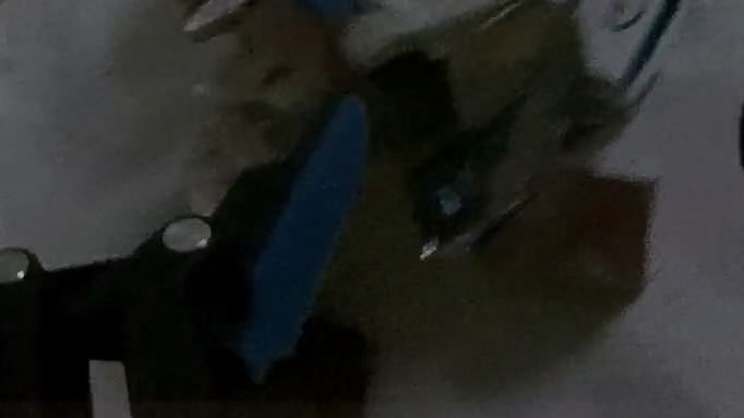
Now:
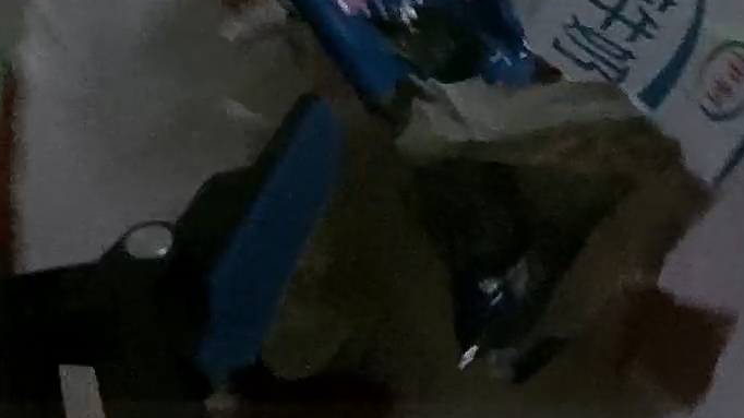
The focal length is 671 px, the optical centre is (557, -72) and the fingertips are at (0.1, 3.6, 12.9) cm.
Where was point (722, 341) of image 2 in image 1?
[647, 208]
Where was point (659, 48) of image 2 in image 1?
out of view
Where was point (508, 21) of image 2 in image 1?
out of view
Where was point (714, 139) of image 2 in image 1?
[616, 46]
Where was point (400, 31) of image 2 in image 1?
out of view
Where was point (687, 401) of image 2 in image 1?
[633, 288]
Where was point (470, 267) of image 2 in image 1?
[428, 188]
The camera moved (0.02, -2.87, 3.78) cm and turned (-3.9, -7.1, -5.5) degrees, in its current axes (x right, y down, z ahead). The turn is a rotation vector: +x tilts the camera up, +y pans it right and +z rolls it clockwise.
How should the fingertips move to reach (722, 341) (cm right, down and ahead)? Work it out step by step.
In image 1: (647, 208)
Lens distortion: too large to triangulate
Estimated depth ≈ 13.0 cm
Right of the camera ≈ 3.8 cm
Down from the camera ≈ 9.5 cm
Offset = (right, down, depth) - fingertips = (3.8, 9.5, 13.0) - (0.1, 3.6, 12.9) = (3.7, 5.9, 0.1) cm
Between the fingers? no
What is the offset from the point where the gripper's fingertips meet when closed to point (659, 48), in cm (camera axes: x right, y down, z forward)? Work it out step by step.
In image 1: out of view, so can't triangulate
Estimated depth ≈ 17.5 cm
Right of the camera = (x - centre x) × depth / focal length = (659 - 557) × 17.5 / 671 = 2.7 cm
Down from the camera = (y - centre y) × depth / focal length = (48 - (-72)) × 17.5 / 671 = 3.1 cm
Offset = (right, down, depth) - fingertips = (2.7, 3.1, 17.5) - (0.1, 3.6, 12.9) = (2.6, -0.5, 4.6) cm
Between the fingers? no
